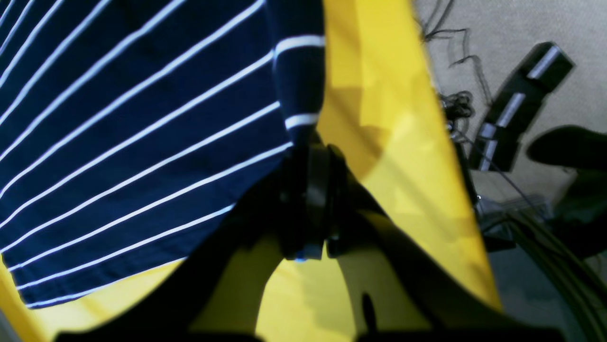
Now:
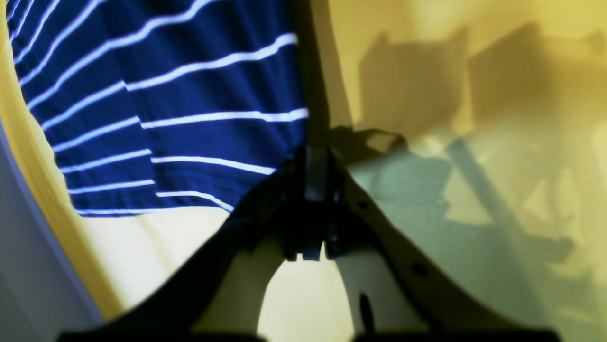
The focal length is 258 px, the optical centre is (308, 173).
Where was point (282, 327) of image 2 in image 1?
out of view
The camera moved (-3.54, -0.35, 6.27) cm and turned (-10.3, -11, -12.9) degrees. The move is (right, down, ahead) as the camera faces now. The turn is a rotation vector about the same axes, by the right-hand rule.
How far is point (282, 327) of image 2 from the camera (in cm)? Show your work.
Match in image 1: out of view, so can't triangulate
Estimated depth ≈ 24.1 cm
